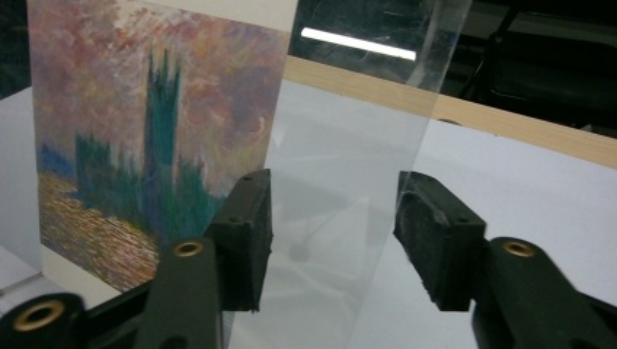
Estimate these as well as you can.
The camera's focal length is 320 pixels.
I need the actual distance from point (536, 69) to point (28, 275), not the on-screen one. 1.164m
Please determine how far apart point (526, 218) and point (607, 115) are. 0.831m
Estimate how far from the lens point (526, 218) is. 0.302m
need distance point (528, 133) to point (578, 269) 0.211m
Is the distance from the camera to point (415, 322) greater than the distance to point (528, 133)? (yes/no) no
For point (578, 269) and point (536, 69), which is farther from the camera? point (536, 69)
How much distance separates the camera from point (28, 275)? 0.263m
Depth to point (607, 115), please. 0.846m
